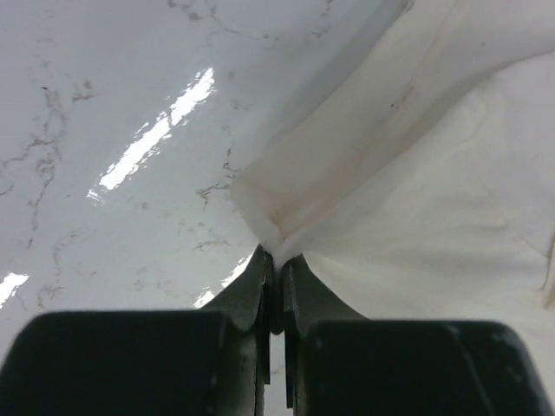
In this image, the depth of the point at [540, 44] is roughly 15.9 cm.
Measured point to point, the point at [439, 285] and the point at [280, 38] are 15.6 cm apart.
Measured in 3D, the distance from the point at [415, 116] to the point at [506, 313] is 13.7 cm.
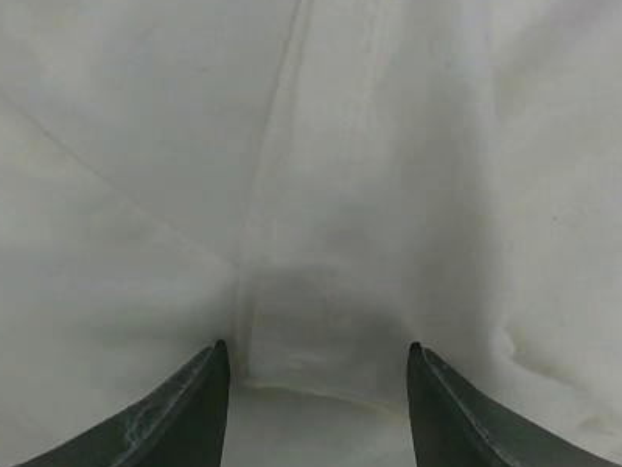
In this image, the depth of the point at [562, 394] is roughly 16.6 cm.
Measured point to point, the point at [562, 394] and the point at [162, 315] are 11.1 cm apart.
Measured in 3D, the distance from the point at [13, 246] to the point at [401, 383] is 10.5 cm.
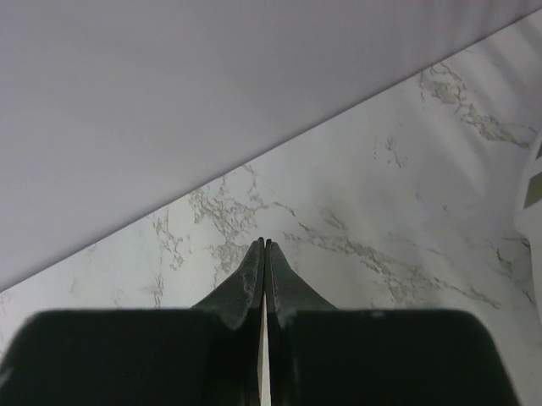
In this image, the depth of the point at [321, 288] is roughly 19.5 cm.
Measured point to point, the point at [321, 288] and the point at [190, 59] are 14.0 cm apart.
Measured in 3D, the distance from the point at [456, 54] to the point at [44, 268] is 35.4 cm.
